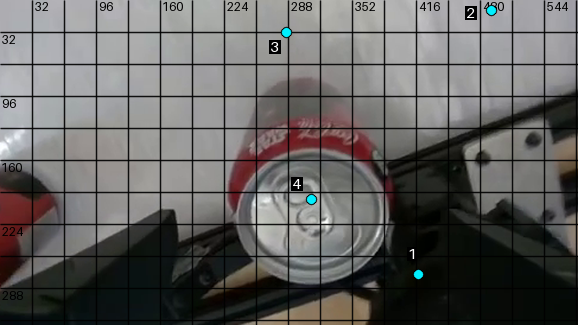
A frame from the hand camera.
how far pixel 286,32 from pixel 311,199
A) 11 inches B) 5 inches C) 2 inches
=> B)
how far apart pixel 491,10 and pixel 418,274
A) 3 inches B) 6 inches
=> B)
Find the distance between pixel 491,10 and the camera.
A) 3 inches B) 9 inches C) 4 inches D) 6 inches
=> B)
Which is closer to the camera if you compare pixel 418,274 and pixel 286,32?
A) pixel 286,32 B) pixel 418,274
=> B)
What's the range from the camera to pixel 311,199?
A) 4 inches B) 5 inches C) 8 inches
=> B)
